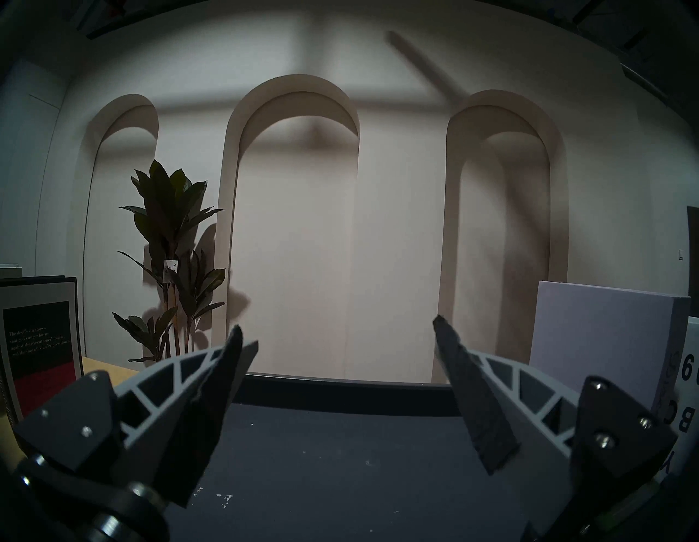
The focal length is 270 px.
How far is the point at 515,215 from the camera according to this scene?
63.48 inches

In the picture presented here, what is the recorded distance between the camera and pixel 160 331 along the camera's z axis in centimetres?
128.7

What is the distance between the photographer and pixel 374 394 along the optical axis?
41.3 centimetres

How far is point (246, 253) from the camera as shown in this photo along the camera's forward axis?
66.50 inches

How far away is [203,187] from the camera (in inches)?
52.35

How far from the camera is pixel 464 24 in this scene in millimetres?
1415

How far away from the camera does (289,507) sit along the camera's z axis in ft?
0.765

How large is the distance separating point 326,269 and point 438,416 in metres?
1.306

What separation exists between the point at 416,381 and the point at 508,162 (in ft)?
4.899

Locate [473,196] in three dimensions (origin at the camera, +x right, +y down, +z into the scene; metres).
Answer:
(0.809, -0.477, 1.624)

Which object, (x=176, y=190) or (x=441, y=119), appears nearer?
(x=176, y=190)

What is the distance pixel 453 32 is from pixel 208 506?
2290 mm

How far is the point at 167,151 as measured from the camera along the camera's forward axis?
1.498m

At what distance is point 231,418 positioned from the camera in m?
0.381

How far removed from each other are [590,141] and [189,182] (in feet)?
8.101

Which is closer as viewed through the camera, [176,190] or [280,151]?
[176,190]

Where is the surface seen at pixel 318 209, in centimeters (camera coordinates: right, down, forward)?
(-17.4, -39.6, 166.2)

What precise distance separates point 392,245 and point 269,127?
112.7cm

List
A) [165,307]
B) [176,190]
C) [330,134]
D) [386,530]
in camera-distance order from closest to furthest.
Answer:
1. [386,530]
2. [176,190]
3. [165,307]
4. [330,134]

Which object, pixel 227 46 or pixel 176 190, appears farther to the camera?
pixel 227 46

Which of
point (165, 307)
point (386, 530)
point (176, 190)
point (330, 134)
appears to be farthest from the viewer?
point (330, 134)

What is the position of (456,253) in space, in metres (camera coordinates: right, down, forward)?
(0.693, -0.119, 1.633)

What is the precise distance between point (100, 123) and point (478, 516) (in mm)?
2812
